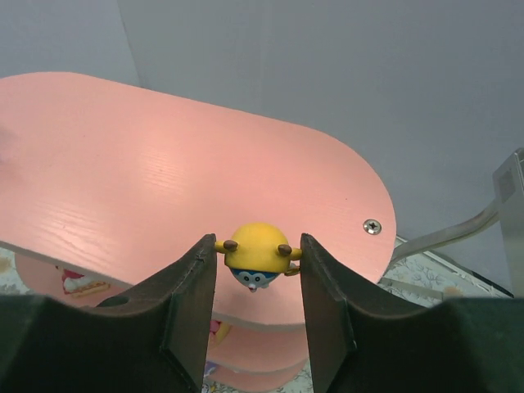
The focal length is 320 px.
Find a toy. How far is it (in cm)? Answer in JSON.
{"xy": [259, 253], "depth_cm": 13.3}
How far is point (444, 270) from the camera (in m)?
0.62
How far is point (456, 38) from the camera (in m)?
0.40
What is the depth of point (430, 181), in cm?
56.7
